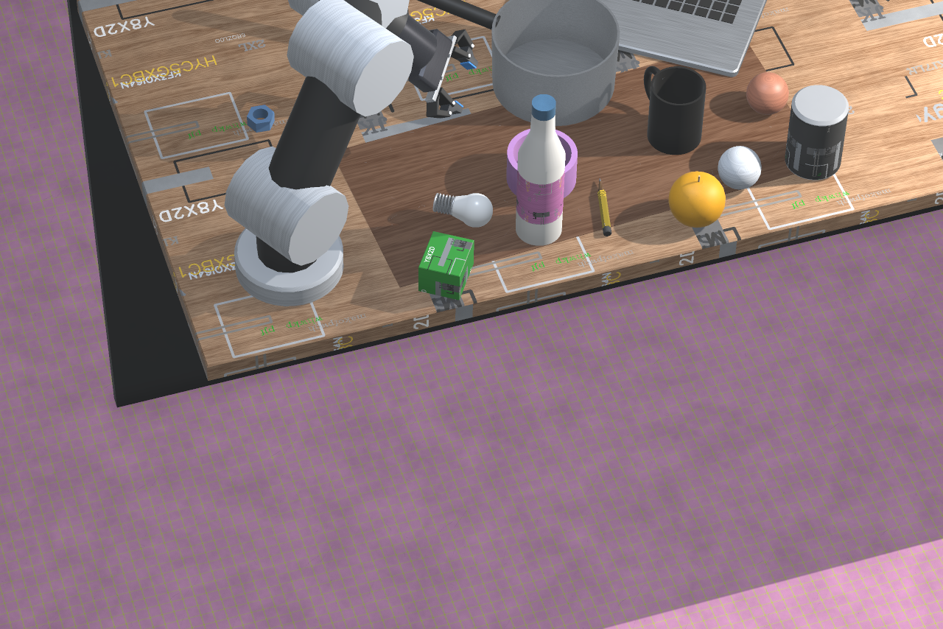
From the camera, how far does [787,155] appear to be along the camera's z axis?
13.513ft

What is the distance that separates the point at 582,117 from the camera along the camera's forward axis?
4.18 metres

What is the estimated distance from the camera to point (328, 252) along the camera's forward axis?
3980 mm

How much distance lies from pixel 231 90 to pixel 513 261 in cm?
48.4

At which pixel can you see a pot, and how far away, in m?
(549, 54), 4.261 m

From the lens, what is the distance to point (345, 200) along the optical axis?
3.91 metres

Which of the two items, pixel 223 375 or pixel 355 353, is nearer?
pixel 223 375

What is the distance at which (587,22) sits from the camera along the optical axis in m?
4.24

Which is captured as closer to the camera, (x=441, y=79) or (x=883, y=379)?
(x=441, y=79)

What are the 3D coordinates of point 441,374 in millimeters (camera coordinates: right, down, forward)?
(-48, 97, 5060)

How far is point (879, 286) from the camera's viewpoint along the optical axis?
5194 millimetres

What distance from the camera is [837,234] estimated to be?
5.27 metres

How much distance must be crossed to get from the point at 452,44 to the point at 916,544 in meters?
1.26

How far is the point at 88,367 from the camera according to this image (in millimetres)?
5061

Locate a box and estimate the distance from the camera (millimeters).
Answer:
(446,265), 3952 millimeters

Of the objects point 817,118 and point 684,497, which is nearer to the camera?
point 817,118

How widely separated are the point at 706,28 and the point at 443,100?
0.44m

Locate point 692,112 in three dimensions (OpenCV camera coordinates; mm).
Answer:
(288, -264, 4092)

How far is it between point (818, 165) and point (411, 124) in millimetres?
542
